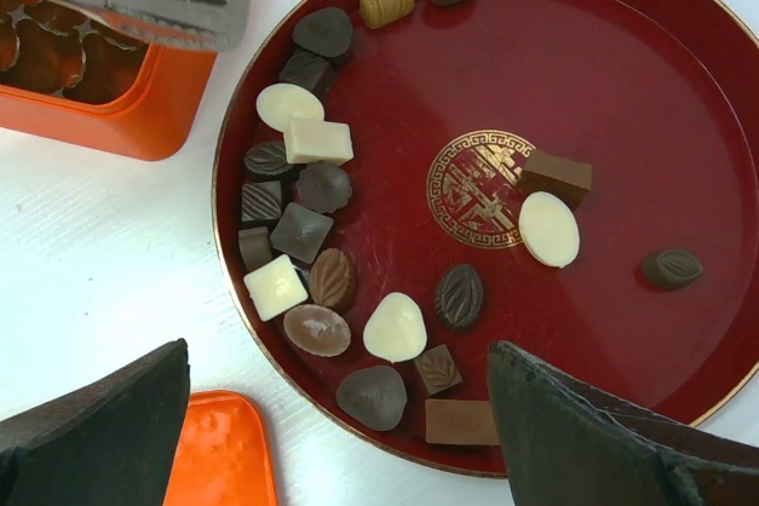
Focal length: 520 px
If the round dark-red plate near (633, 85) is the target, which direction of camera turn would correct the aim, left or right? right
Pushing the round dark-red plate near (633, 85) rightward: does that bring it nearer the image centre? no
